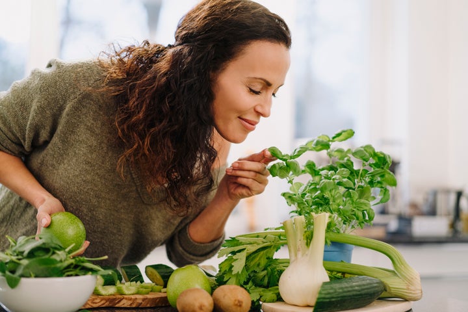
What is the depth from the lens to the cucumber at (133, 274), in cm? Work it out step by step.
Opposite edges: (121, 273), (141, 273)
Actual span across the line of sight ≈ 4.7 cm
Span in pixels = 141 − 121 = 20 px
Focal length ≈ 540 px
Distance = focal length × actual span ÷ span in pixels = 540 × 4.7 ÷ 20 = 126.9 cm
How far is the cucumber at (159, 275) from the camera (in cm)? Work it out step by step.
Opposite edges: (145, 267), (169, 278)
Actual span across the line of sight ≈ 6.0 cm
Span in pixels = √((169 − 145)² + (278 − 267)²) = 26 px
Distance = focal length × actual span ÷ span in pixels = 540 × 6.0 ÷ 26 = 124.6 cm
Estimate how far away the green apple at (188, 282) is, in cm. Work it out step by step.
Opposite edges: (167, 298), (210, 281)
Actual span across the line of sight ≈ 9.0 cm
Span in pixels = √((210 − 167)² + (298 − 281)²) = 46 px
Distance = focal length × actual span ÷ span in pixels = 540 × 9.0 ÷ 46 = 105.7 cm
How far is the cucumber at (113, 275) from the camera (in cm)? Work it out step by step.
Opposite edges: (101, 276), (122, 276)
Actual span across the line of sight ≈ 4.4 cm
Span in pixels = 122 − 101 = 21 px
Distance = focal length × actual span ÷ span in pixels = 540 × 4.4 ÷ 21 = 113.1 cm
